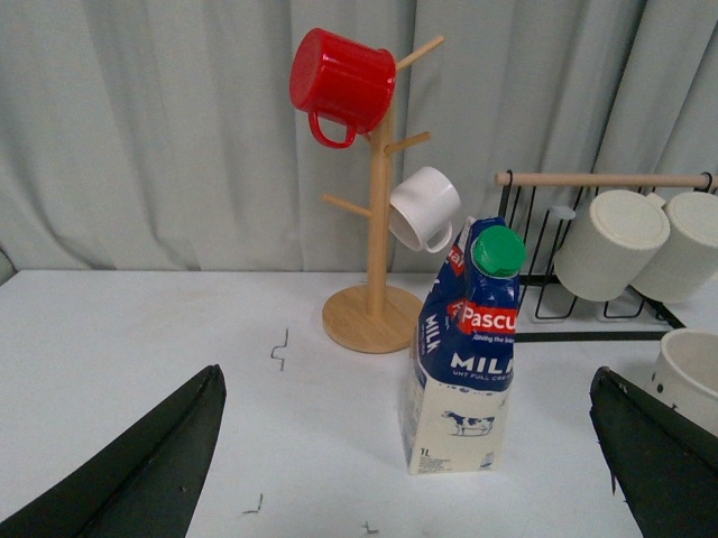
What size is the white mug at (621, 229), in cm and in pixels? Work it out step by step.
Actual size: about 12.7 cm
Edges: (568, 289), (653, 194)
Size in the image = sqrt((653 - 568)^2 + (289 - 194)^2) = 127 px
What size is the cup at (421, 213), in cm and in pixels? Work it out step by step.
Actual size: about 9.2 cm
Edges: (412, 249), (433, 168)
Size in the image = sqrt((433 - 412)^2 + (249 - 168)^2) = 84 px
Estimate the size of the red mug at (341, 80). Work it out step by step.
Actual size: about 8.4 cm
Edges: (321, 143), (354, 42)
Size in the image = sqrt((354 - 321)^2 + (143 - 42)^2) = 106 px
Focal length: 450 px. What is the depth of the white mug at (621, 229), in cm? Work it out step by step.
Distance from the camera = focal length * actual size / size in the image = 450 * 12.7 / 127 = 45.0 cm
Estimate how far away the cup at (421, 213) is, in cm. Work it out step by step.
Distance from the camera = focal length * actual size / size in the image = 450 * 9.2 / 84 = 49.3 cm
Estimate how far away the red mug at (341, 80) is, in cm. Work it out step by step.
Distance from the camera = focal length * actual size / size in the image = 450 * 8.4 / 106 = 35.7 cm
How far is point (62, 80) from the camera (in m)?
0.46
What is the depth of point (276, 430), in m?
0.40
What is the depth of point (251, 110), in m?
0.49
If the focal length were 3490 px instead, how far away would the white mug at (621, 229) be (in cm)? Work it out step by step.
Distance from the camera = focal length * actual size / size in the image = 3490 * 12.7 / 127 = 349.0 cm
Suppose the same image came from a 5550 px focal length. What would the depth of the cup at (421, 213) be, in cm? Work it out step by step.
Distance from the camera = focal length * actual size / size in the image = 5550 * 9.2 / 84 = 607.9 cm
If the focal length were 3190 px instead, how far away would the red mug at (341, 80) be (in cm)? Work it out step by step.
Distance from the camera = focal length * actual size / size in the image = 3190 * 8.4 / 106 = 252.8 cm
